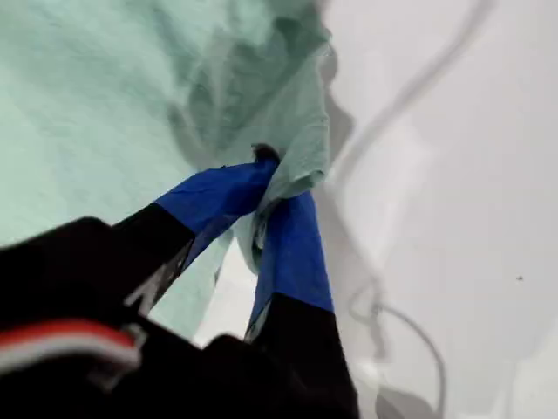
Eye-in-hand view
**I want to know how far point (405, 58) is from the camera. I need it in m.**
Its depth is about 0.223 m.

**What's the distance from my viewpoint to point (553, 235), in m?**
That's 0.232 m.

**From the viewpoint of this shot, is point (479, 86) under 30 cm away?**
Yes

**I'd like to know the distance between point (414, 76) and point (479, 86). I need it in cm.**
Somewhere around 3.2 cm.

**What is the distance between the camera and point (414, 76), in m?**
About 0.225 m from the camera.

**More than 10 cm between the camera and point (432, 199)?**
Yes

